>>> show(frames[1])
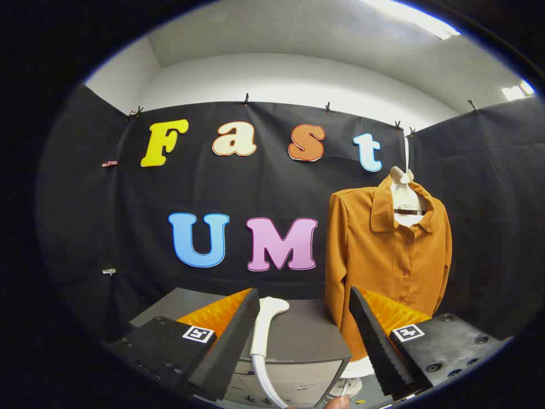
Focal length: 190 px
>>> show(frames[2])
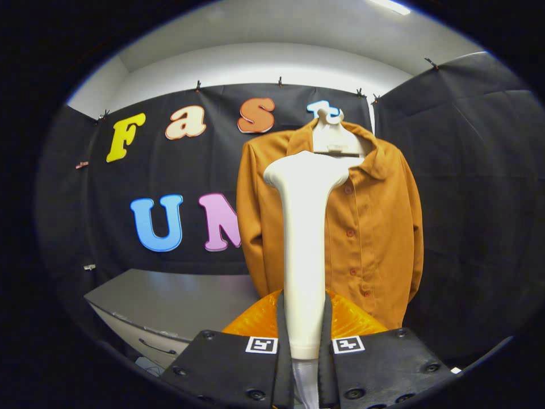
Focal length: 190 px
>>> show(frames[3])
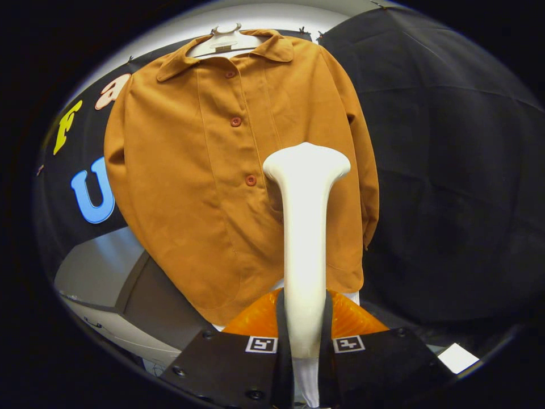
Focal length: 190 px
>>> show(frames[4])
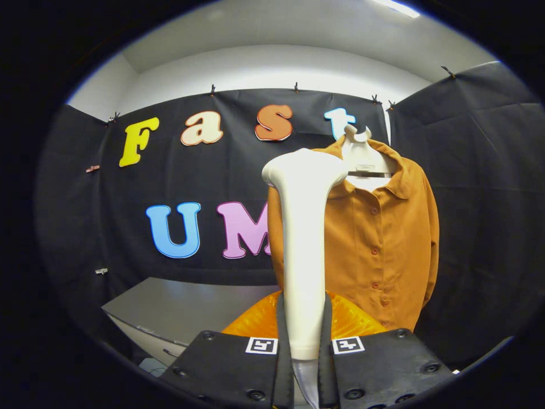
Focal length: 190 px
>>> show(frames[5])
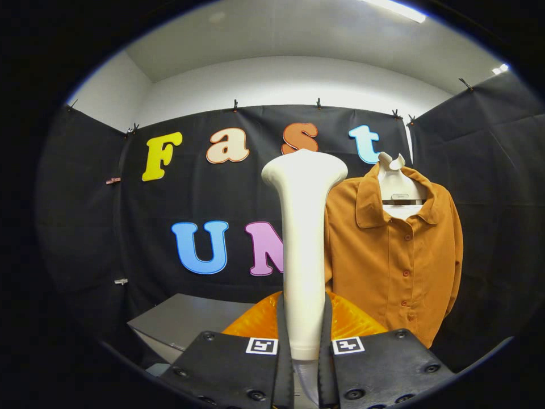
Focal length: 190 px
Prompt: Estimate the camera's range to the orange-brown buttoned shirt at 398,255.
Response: ~13.1 inches.

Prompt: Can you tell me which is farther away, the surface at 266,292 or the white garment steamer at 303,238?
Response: The surface at 266,292.

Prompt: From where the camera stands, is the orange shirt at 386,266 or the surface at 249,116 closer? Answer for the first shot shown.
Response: The orange shirt at 386,266.

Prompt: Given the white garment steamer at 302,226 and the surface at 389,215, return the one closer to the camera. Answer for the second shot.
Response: The white garment steamer at 302,226.

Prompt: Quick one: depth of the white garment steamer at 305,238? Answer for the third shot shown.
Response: ~5.0 inches.

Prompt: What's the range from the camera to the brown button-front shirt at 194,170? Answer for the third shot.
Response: ~9.9 inches.

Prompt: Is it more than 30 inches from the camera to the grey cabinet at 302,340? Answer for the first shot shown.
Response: No.

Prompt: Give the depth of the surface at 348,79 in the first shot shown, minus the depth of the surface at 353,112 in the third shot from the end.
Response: 33.4 inches.

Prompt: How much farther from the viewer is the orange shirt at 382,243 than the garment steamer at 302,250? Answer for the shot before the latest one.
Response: ~8.9 inches.

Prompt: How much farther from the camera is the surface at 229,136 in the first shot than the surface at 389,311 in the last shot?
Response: 24.7 inches.

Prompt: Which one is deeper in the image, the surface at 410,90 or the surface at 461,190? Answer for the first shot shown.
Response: The surface at 410,90.

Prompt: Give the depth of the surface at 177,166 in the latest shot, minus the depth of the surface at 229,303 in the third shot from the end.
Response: 25.3 inches.

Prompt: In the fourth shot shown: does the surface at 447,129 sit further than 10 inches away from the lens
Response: Yes.

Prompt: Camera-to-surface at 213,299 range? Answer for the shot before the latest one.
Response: ~17.8 inches.

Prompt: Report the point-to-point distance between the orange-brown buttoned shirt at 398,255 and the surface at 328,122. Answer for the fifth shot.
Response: ~38.0 inches.

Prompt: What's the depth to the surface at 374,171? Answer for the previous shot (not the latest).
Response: ~14.8 inches.

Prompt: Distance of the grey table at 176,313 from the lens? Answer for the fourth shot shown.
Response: ~13.8 inches.

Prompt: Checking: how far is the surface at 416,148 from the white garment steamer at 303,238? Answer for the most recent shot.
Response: ~52.4 inches.

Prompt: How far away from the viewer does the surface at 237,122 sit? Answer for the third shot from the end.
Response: ~9.5 inches.

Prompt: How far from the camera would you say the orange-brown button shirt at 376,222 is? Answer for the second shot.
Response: ~14.3 inches.

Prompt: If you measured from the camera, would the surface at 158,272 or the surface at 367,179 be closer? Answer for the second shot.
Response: The surface at 367,179.

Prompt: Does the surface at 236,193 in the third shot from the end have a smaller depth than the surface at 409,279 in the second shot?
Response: Yes.

